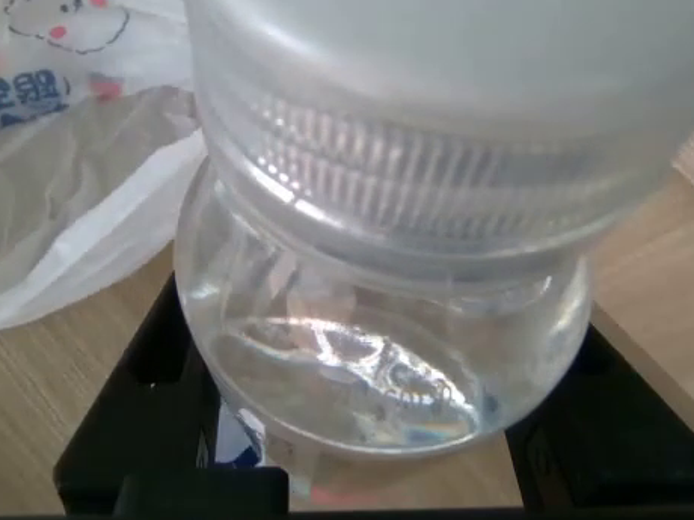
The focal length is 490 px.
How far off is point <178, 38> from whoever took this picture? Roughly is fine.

Point <178, 38> sits 39cm from the camera.

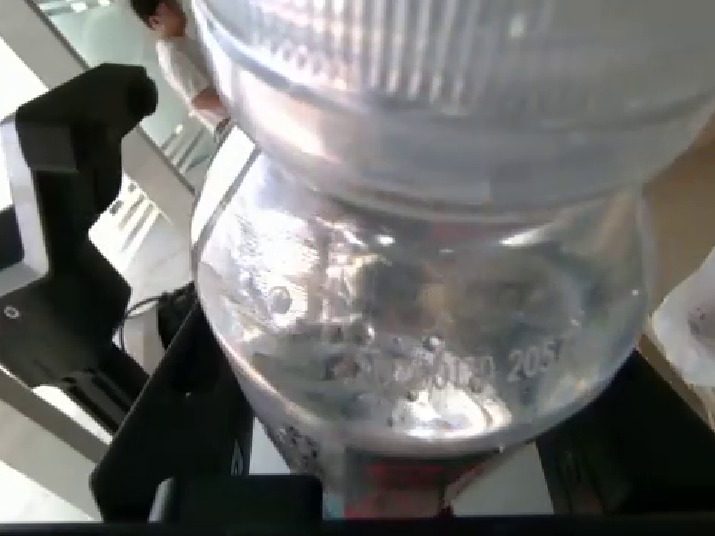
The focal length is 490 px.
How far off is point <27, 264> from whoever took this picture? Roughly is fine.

Point <27, 264> sits 24cm from the camera.

